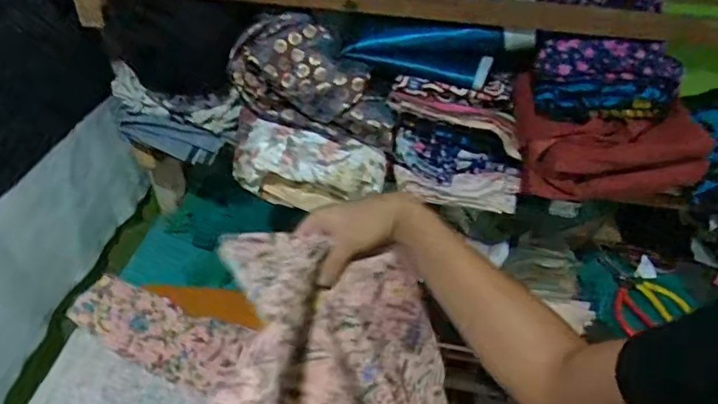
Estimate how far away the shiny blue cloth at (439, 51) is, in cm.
70.7
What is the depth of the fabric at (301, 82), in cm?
72.2
